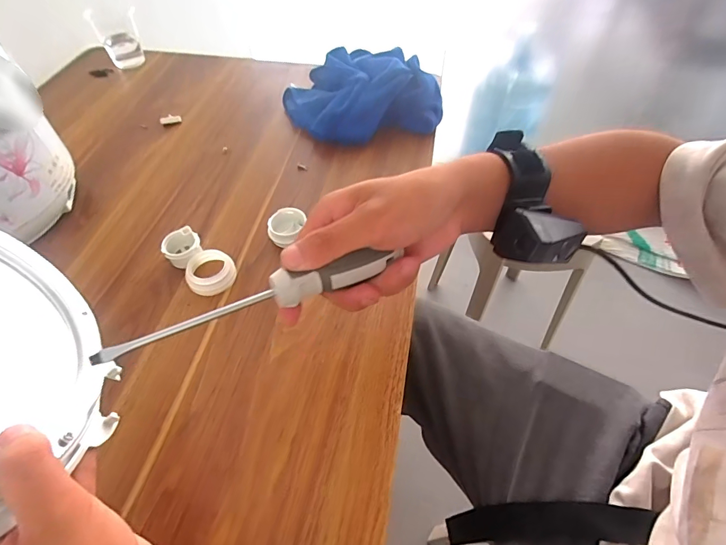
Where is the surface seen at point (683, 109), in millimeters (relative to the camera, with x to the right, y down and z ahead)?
(1062, -540, 1357)

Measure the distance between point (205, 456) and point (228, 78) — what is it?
56.9cm

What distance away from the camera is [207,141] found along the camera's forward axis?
0.545 meters

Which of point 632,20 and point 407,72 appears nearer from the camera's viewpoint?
point 407,72

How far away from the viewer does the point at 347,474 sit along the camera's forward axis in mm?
290

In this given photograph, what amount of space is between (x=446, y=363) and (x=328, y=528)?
1.000 feet

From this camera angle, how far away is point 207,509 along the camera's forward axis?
0.279 m

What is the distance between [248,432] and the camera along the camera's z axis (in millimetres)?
307

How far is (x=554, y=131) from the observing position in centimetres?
144.9

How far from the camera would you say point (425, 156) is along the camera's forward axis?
1.807ft

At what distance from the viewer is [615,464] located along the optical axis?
0.403 metres

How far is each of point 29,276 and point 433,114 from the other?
45.9cm

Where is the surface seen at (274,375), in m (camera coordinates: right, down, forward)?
(-0.072, 0.084, 0.333)

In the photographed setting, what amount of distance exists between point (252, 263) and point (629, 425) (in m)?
0.428

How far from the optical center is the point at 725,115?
1.361m

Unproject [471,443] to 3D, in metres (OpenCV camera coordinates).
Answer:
(0.133, 0.208, 0.498)

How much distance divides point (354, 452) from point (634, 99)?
1.524 meters

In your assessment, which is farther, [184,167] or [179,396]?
[184,167]

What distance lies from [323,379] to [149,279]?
0.208m

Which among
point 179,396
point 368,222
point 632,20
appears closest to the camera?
point 368,222

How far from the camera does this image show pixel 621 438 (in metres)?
0.422

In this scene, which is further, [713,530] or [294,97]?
[294,97]

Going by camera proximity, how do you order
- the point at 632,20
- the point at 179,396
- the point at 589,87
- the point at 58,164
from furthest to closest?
1. the point at 589,87
2. the point at 632,20
3. the point at 58,164
4. the point at 179,396
